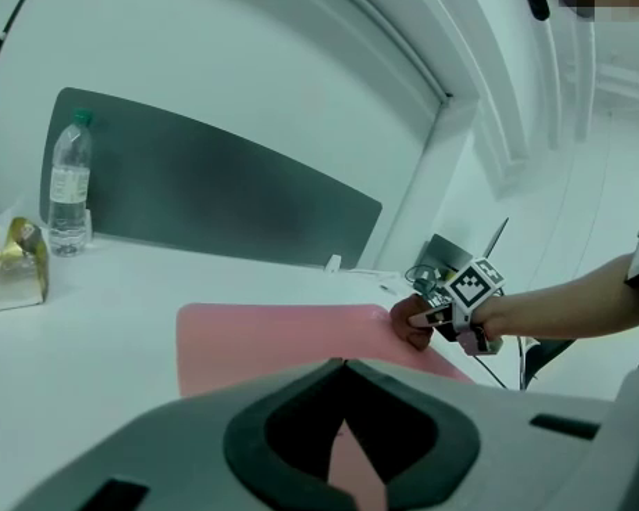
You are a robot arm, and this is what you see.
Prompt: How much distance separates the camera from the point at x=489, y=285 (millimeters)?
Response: Approx. 265 millimeters

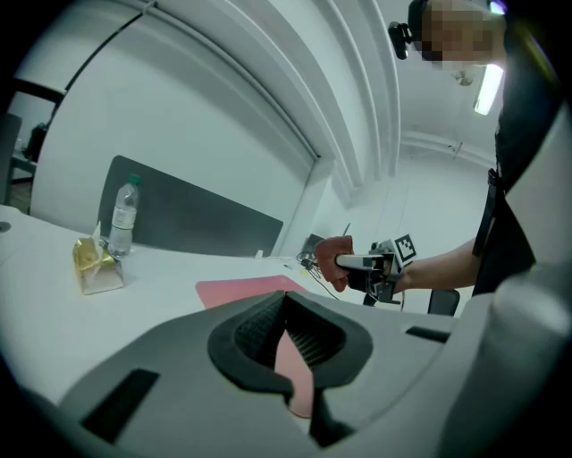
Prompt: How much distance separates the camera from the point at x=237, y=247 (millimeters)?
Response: Approx. 617 millimeters

